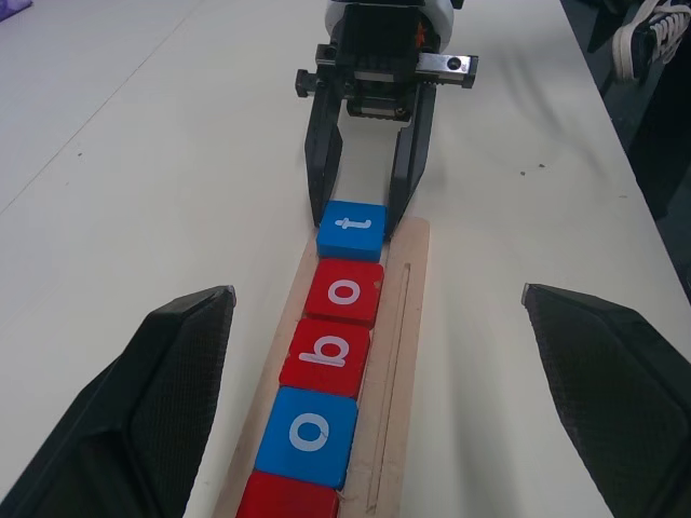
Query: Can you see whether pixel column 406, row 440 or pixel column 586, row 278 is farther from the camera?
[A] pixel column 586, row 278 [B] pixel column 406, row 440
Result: [A]
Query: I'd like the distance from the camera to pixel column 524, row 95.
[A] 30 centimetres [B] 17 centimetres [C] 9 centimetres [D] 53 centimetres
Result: [A]
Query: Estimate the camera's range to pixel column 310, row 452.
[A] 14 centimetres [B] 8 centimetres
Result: [A]
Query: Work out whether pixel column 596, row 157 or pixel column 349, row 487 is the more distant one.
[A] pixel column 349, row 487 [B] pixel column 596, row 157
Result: [B]
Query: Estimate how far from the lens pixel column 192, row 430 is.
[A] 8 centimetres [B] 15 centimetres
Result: [A]
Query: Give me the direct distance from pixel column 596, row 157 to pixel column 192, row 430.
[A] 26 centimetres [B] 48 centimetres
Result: [A]
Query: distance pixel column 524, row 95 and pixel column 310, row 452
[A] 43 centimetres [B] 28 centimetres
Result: [B]
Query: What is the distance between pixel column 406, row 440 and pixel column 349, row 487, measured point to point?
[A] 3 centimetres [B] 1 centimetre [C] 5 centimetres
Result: [A]
